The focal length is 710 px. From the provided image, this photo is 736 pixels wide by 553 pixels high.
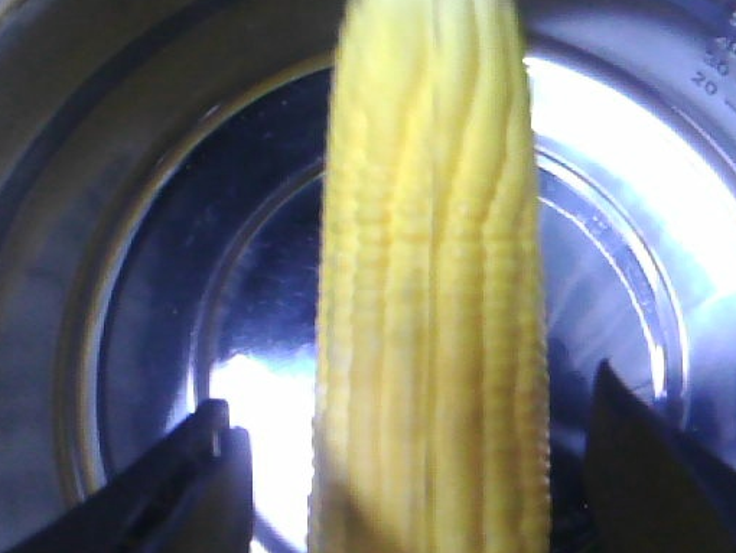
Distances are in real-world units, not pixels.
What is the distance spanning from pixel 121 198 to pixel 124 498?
0.364 ft

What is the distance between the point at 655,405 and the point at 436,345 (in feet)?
0.32

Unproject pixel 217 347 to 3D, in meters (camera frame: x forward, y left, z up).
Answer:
(0.189, 0.039, -0.018)

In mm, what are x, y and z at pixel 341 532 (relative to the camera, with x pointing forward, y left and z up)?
(105, 4, -37)

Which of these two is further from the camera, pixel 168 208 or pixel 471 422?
pixel 168 208

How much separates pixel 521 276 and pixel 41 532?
7.2 cm

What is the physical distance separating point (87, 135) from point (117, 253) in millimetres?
30

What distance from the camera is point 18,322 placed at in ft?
0.55

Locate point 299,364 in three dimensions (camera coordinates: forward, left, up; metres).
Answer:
(0.186, 0.018, -0.023)

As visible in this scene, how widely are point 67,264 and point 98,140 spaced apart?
0.03m

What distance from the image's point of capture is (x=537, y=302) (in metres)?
0.11

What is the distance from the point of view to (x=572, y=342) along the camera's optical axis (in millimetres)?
181

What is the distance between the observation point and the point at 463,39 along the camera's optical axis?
0.11 m

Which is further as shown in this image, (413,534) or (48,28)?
(48,28)

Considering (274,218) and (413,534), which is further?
(274,218)

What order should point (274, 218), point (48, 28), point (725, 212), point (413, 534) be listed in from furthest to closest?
point (274, 218) → point (725, 212) → point (48, 28) → point (413, 534)

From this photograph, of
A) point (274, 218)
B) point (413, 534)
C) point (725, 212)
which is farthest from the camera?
point (274, 218)

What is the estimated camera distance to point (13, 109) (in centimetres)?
15.6

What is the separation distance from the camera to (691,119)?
0.570ft

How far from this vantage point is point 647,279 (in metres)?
0.18

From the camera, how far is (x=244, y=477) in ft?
0.38

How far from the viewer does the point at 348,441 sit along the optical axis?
0.11m

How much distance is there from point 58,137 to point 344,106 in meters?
0.09
